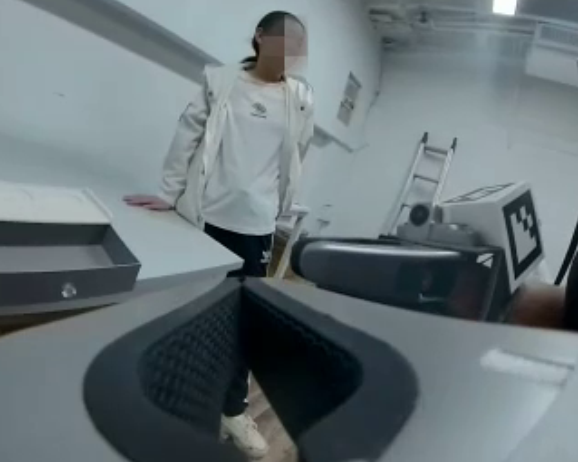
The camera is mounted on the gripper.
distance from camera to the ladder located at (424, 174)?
3.07 m.

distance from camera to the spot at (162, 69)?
1.23 m.

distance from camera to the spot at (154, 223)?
0.71 m.

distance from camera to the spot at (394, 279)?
0.17 m.

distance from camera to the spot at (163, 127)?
1.42 m.

